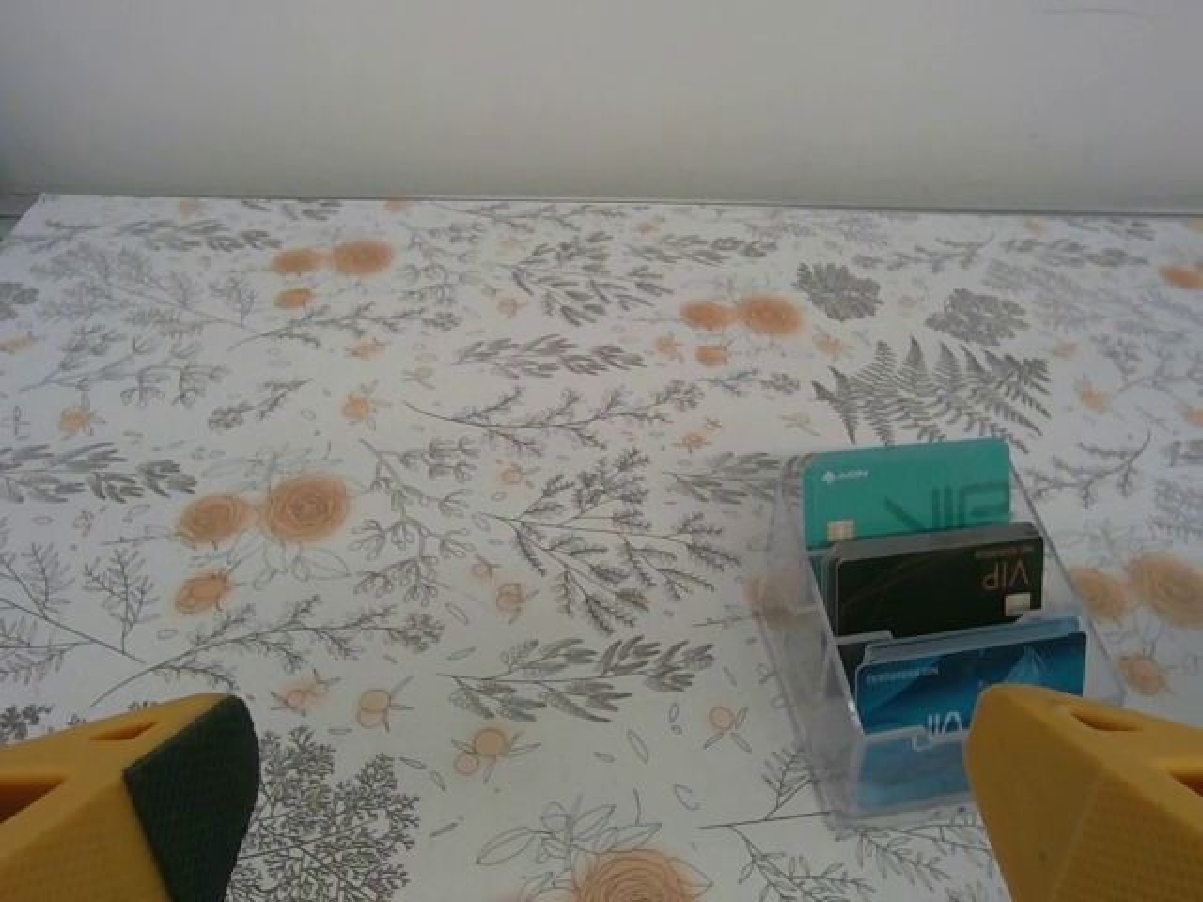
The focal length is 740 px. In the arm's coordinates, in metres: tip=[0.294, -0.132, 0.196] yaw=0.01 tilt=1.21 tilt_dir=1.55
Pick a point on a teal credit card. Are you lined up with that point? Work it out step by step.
Teal credit card: at (901, 493)
Spot straight below the gripper: below the picture
Error right in the picture ≈ 0.127 m
Error up in the picture ≈ 0.151 m
Picture right, in the arm's axes = (cos(yaw), sin(yaw)) = (cos(0.01), sin(0.01)) = (1.000, 0.010)
Picture up, in the arm's axes = (-sin(yaw), cos(yaw)) = (-0.010, 1.000)
Move = error right × picture right + error up × picture up = 0.127 × (1.000, 0.010) + 0.151 × (-0.010, 1.000) = (0.125, 0.152) m
Target = tip + move = (0.294, -0.132) + (0.125, 0.152) = (0.419, 0.020) m
Length of the move = √(0.125² + 0.152²) = 0.197 m
Lined up (within 0.02 m)? 0.197 ≥ 0.02, so no
